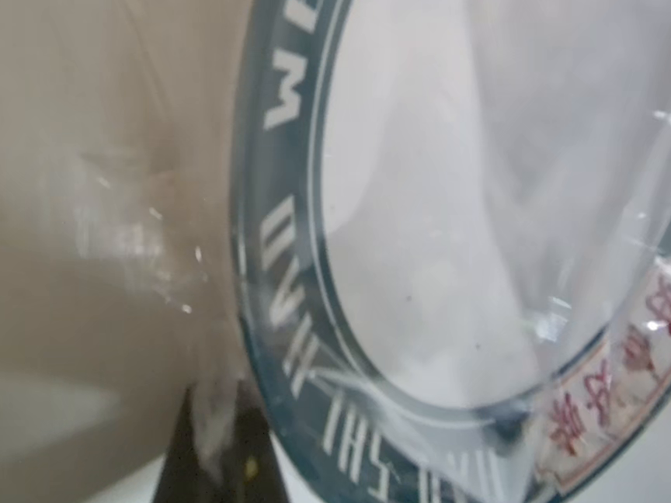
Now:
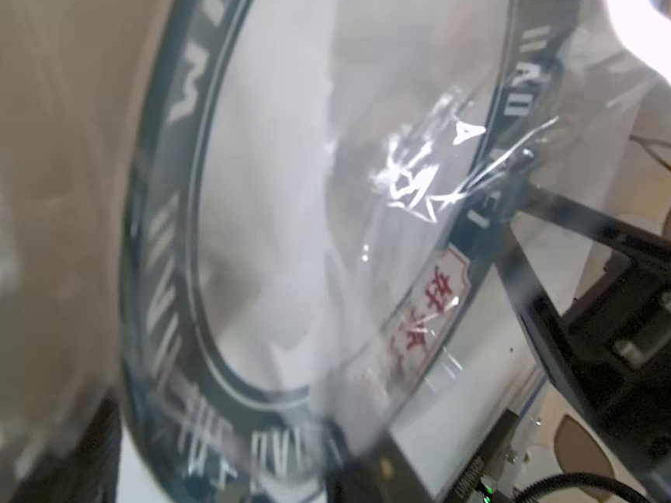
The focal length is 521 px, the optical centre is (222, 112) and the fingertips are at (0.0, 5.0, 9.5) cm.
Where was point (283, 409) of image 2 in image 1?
[459, 429]
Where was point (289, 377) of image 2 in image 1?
[465, 396]
